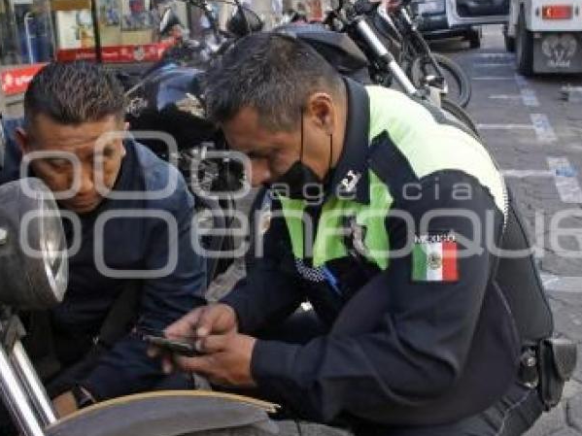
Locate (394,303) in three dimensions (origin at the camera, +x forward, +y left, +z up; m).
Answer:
(1.63, -0.21, -0.17)

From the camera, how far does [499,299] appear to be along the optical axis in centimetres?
169

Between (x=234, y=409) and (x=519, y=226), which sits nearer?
(x=234, y=409)

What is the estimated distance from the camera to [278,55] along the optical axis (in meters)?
1.64

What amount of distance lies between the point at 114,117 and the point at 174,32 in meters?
2.91

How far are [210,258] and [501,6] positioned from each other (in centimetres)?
1184

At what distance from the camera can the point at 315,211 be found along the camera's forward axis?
1.81m

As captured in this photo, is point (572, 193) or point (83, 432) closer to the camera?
point (83, 432)

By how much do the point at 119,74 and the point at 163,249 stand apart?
1808 mm

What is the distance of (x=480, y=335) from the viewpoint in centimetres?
170

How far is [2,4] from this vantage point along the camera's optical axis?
267 inches

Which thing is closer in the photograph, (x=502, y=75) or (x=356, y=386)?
(x=356, y=386)

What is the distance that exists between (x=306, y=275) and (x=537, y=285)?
53cm

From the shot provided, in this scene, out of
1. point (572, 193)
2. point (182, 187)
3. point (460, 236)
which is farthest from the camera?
point (572, 193)

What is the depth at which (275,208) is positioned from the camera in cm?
203

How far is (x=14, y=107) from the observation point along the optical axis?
20.4ft

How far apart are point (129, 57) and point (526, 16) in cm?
469

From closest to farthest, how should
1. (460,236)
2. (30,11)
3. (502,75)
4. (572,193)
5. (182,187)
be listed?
1. (460,236)
2. (182,187)
3. (572,193)
4. (30,11)
5. (502,75)

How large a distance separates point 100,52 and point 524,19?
5173mm

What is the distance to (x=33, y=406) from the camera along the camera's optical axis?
1.29 meters

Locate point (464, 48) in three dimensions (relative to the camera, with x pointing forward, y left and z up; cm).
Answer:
(1567, -336, 329)

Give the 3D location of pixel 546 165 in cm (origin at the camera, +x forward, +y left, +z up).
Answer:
(589, -185, 38)

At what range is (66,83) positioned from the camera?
1.88m
